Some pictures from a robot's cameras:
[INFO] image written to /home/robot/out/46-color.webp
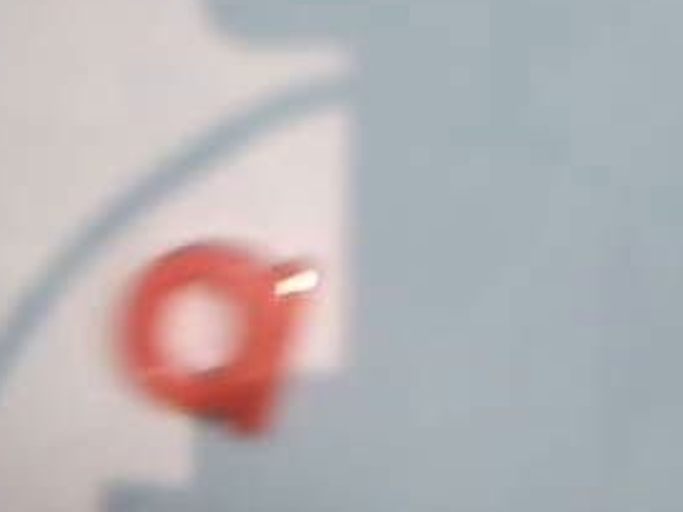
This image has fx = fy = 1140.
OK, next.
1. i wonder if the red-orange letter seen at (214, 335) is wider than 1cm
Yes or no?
yes
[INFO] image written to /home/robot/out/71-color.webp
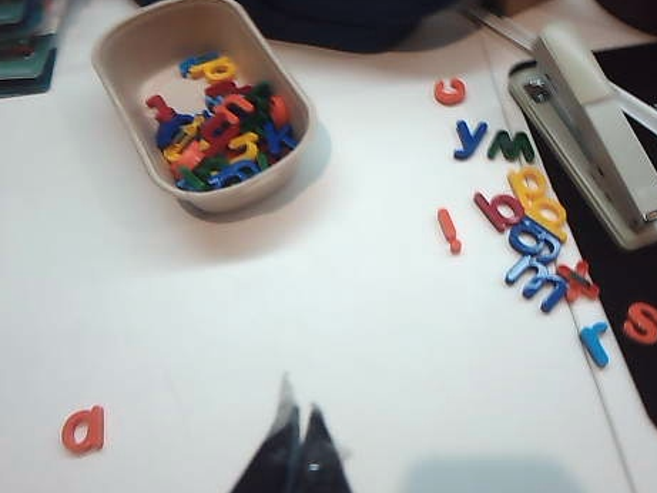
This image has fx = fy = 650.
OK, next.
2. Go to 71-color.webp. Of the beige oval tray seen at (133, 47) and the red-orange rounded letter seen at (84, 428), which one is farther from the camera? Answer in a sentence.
I think the beige oval tray.
